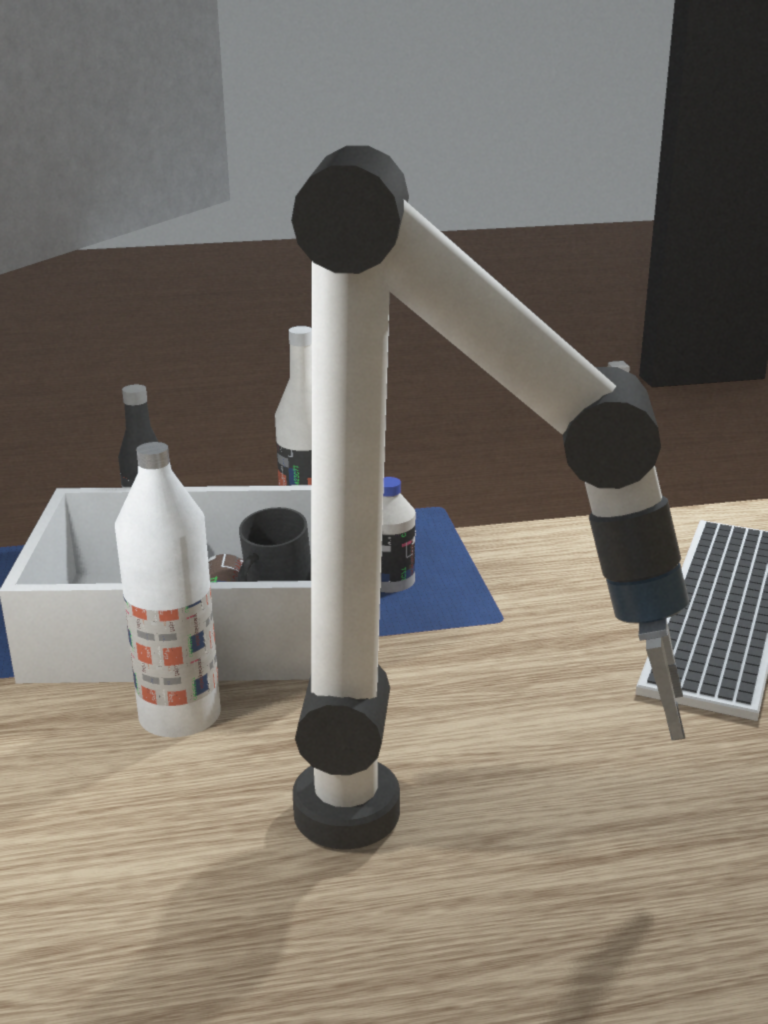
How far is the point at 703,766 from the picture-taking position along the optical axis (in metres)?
1.179

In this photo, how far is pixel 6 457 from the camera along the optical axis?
3396 mm

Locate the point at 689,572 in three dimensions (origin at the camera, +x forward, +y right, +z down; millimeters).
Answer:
(1500, 392, 78)

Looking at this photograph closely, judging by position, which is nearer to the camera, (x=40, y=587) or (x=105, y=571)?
(x=40, y=587)

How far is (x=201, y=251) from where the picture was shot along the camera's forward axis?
5570 mm

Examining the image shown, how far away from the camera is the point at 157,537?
1.126m

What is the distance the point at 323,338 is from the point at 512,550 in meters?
0.764

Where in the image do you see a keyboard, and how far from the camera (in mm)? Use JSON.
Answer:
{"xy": [721, 623], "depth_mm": 1392}

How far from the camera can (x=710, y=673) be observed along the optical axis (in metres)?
1.297

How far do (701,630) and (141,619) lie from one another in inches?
25.59

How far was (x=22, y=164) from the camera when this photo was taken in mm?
5207

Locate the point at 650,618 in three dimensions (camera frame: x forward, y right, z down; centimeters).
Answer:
(98.3, 22.4, 8.9)

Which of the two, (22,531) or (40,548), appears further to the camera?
(22,531)

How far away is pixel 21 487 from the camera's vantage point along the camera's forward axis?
3212mm

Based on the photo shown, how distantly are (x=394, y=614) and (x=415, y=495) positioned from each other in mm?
1712

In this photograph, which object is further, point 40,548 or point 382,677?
point 40,548

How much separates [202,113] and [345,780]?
18.971 feet

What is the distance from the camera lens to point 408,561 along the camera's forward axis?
4.874 ft
